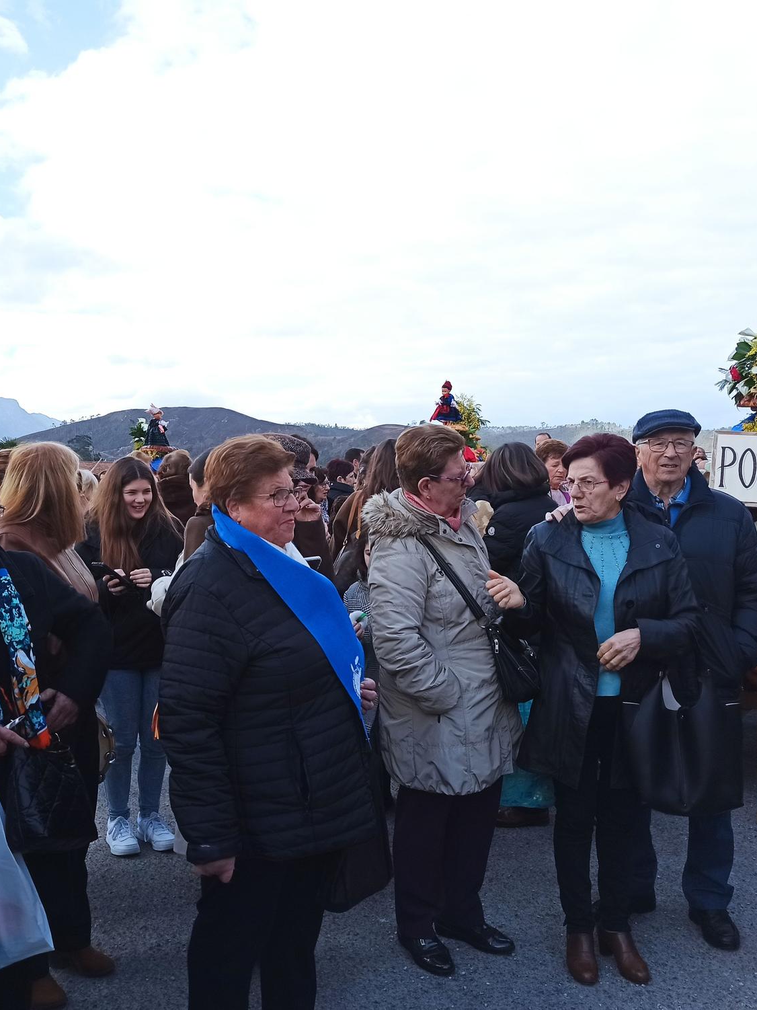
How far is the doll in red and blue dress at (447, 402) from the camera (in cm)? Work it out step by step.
Endpoints: (447, 380), (447, 424)
Physical span ≈ 38.7 cm
Span in pixels = 424 - 380 = 44 px
Focal length ≈ 860 px
Depth = focal length · physical span / span in pixels = 860 · 38.7 / 44 = 756.4 cm
